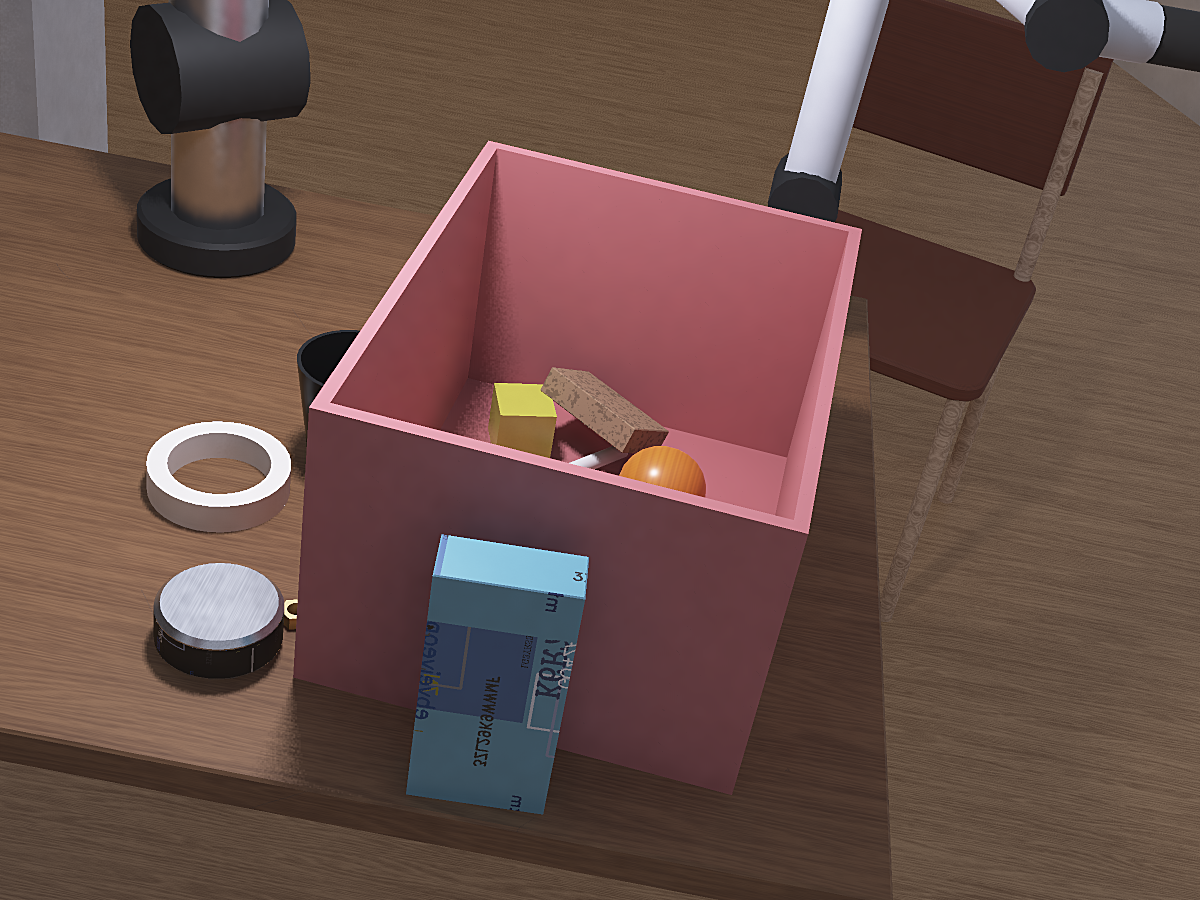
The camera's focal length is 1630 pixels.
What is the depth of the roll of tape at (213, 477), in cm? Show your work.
Physical span ≈ 10.3 cm
Endpoints: (147, 477), (290, 477)
Apparent span = 290 − 147 = 143 px
Depth = focal length × physical span / apparent span = 1630 × 10.3 / 143 = 117.4 cm
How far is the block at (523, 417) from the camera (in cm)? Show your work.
Physical span ≈ 5.2 cm
Endpoints: (490, 413), (555, 422)
Apparent span = √((555 − 490)² + (422 − 413)²) = 66 px
Depth = focal length × physical span / apparent span = 1630 × 5.2 / 66 = 128.4 cm
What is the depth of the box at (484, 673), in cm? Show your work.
Physical span ≈ 8.6 cm
Endpoints: (422, 664), (567, 686)
Apparent span = √((567 − 422)² + (686 − 664)²) = 147 px
Depth = focal length × physical span / apparent span = 1630 × 8.6 / 147 = 95.4 cm
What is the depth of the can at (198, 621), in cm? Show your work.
Physical span ≈ 8.3 cm
Endpoints: (153, 621), (283, 621)
Apparent span = 283 − 153 = 130 px
Depth = focal length × physical span / apparent span = 1630 × 8.3 / 130 = 104.1 cm
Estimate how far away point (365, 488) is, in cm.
97.9
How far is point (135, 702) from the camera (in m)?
1.042
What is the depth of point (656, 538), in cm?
95.4
